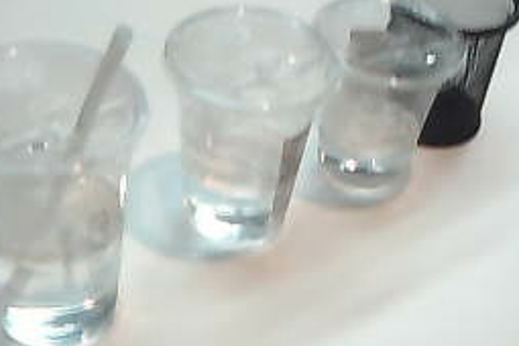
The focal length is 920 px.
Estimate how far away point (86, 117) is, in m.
0.421
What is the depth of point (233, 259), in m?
0.566
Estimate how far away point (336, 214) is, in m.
0.604
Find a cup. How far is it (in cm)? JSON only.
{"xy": [45, 196], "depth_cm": 41.1}
